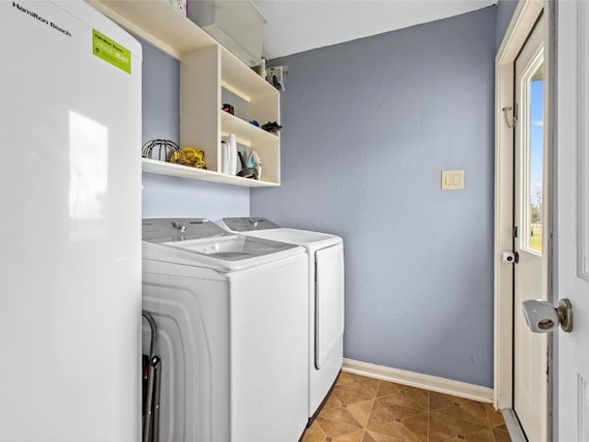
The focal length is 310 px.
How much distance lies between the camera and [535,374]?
1.46 m

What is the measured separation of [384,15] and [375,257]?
1.58 m

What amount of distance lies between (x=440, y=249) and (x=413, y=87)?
109 centimetres

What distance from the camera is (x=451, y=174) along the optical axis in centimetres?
200

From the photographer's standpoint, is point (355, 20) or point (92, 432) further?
point (355, 20)

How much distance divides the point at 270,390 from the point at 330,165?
5.20 ft

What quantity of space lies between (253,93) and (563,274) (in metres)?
2.24

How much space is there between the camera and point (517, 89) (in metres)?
1.75

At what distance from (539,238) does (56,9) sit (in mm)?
1978

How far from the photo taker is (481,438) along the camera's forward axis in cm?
163

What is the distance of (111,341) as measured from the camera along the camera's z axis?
897 mm

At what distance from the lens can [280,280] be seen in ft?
4.30

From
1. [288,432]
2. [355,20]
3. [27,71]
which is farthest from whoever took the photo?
[355,20]

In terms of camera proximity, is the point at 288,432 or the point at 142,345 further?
the point at 288,432

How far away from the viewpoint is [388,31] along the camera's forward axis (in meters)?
2.17

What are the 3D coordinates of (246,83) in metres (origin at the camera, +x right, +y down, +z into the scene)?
(-0.34, -0.97, 2.22)

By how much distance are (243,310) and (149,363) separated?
40 cm

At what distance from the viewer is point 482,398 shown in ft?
6.42

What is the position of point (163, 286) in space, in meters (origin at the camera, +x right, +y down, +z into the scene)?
(-0.48, 0.24, 1.14)

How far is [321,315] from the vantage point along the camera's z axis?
173 cm

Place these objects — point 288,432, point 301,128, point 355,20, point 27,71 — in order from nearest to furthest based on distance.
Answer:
point 27,71 → point 288,432 → point 355,20 → point 301,128

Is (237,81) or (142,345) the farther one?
(237,81)

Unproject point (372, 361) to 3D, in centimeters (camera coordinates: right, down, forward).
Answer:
(55, 100, 224)
